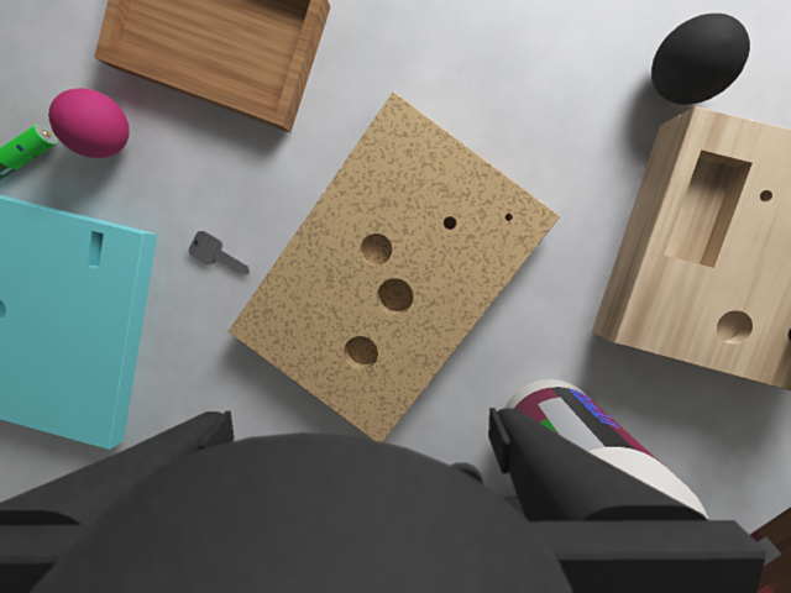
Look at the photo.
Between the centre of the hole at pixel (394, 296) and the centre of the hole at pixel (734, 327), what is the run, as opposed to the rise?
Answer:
0.19 meters
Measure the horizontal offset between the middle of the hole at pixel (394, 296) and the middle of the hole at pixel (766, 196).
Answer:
0.20 meters
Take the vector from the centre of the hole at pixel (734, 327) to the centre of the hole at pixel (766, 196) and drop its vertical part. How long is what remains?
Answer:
0.07 meters
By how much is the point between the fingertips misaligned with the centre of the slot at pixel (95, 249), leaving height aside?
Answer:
0.20 meters
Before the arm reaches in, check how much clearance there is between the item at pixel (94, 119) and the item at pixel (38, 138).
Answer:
0.02 meters
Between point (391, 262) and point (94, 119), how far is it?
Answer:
0.19 meters
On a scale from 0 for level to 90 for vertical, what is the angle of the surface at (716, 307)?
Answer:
0°
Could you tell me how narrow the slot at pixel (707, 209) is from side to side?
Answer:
0.03 meters
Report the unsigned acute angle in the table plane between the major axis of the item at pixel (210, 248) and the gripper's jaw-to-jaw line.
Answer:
31°
